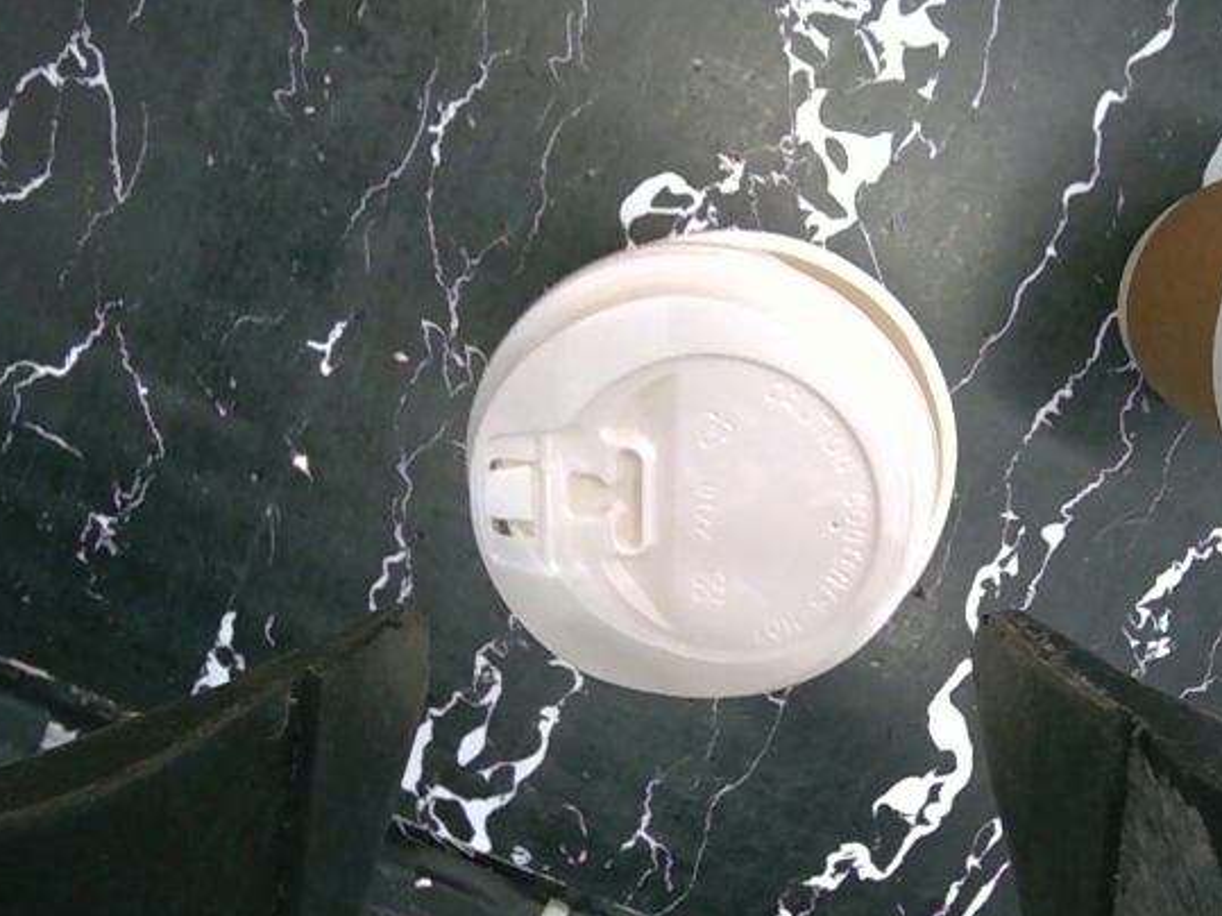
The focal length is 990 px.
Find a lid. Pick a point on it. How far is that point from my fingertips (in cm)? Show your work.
Where the fingertips would meet: pixel (693, 630), depth ≈ 14.9 cm
Lid: pixel (706, 440), depth ≈ 17.3 cm
Forward = object depth - fingertip depth = 17.3 - 14.9 = 2.4 cm
Right of the fingertips ≈ 0.1 cm
Down from the fingertips ≈ -3.0 cm
Distance = √(forward² + right² + down²) = √(2.4² + 0.1² + (-3.0)²) = 3.8 cm
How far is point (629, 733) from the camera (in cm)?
30.8
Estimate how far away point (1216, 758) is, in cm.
8.7
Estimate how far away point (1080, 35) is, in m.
0.26
